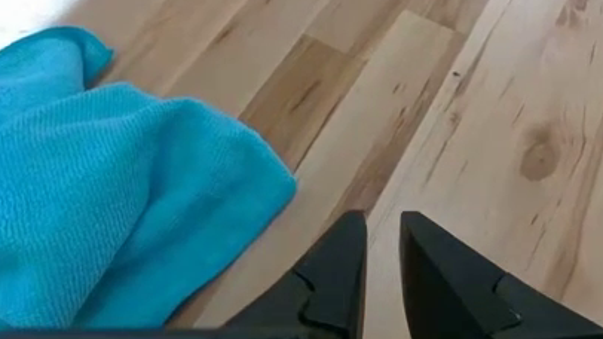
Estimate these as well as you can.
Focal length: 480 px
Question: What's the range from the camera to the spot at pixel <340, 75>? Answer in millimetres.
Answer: 276 mm

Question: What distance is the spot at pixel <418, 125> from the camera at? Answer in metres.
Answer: 0.259 m

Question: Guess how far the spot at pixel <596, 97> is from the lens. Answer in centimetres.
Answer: 26.1 cm

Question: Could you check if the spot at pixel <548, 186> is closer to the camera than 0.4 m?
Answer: Yes

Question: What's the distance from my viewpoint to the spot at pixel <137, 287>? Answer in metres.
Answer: 0.216 m

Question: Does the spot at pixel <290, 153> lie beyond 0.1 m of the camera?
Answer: Yes

